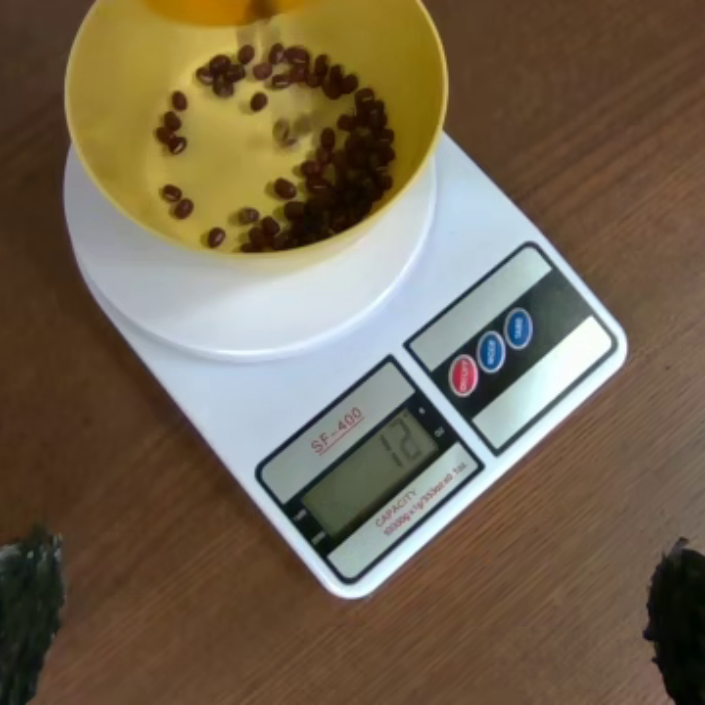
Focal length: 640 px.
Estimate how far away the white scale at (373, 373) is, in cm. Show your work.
True span: about 15.1 cm
Opposite edges: (180, 406), (471, 162)
Span in the image = sqrt((471 - 180)^2 + (406 - 162)^2) = 380 px
Distance from the camera = focal length * true span / span in the image = 640 * 15.1 / 380 = 25.4 cm
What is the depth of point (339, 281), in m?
0.24
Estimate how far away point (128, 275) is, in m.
0.23
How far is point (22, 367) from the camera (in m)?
0.26
